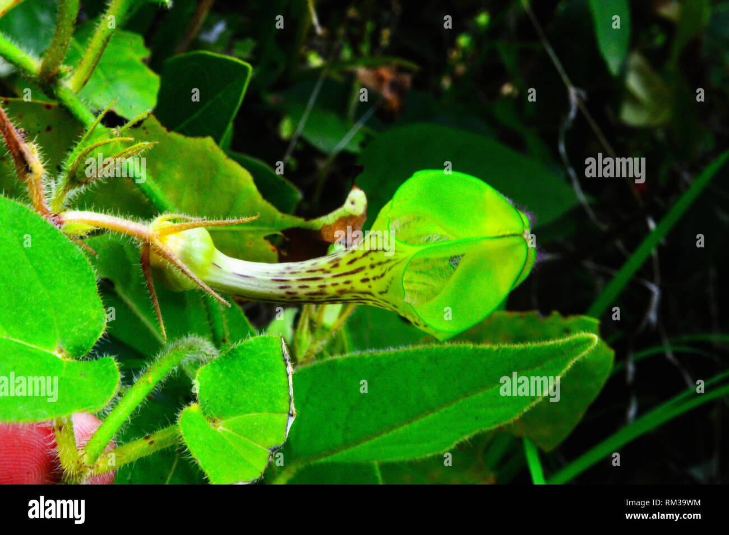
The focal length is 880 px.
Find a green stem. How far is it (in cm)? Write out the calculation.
Location: (139, 395)
Edges: (84, 462), (192, 338)
Size in the image = √((192 − 84)² + (462 − 338)²) = 164 px
Physical size ≈ 1.7 cm
Distance from the camera = focal length × physical size ÷ size in the image = 880 × 1.7 ÷ 164 = 9.1 cm
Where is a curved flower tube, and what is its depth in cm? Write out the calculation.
Location: (393, 261)
Edges: (162, 275), (533, 249)
Size in the image = √((533 − 162)² + (275 − 249)²) = 372 px
Physical size ≈ 4.1 cm
Distance from the camera = focal length × physical size ÷ size in the image = 880 × 4.1 ÷ 372 = 9.7 cm
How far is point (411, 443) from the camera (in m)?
0.10
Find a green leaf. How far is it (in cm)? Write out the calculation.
Location: (415, 397)
Edges: (292, 430), (596, 342)
Size in the image = √((596 − 292)² + (430 − 342)²) = 316 px
Physical size ≈ 3.6 cm
Distance from the camera = focal length × physical size ÷ size in the image = 880 × 3.6 ÷ 316 = 10.0 cm
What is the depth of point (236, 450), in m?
0.09
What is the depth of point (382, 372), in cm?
9.9
